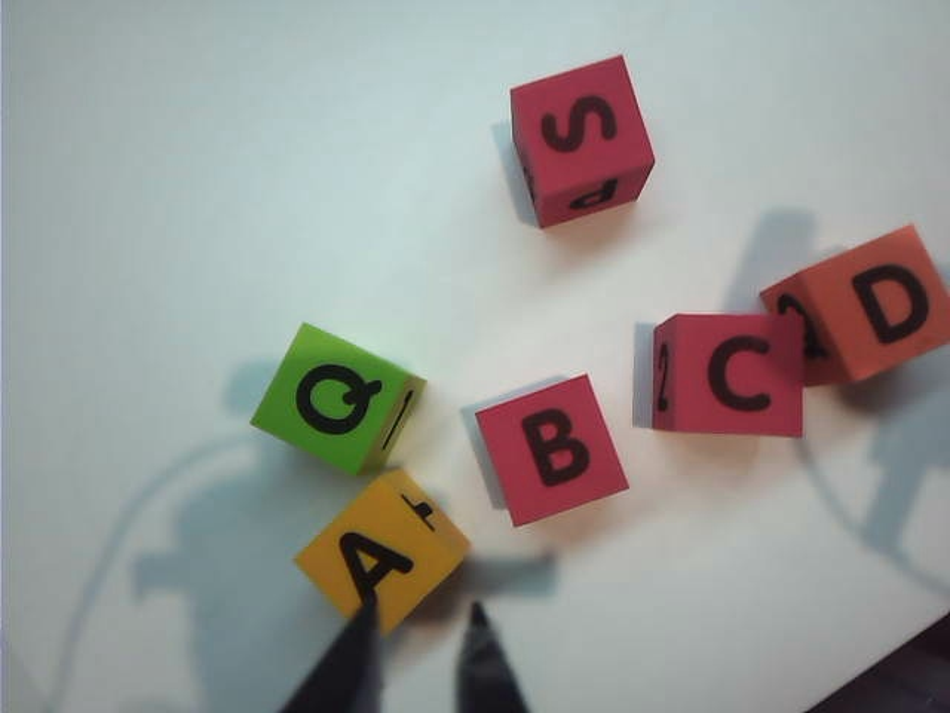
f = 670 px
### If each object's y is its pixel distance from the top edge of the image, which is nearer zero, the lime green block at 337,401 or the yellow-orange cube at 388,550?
The lime green block

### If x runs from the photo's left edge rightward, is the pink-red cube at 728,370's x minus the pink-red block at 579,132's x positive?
Yes

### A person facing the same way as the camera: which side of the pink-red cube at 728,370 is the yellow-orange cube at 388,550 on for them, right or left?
Left

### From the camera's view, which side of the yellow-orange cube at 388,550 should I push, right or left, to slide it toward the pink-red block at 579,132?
Left

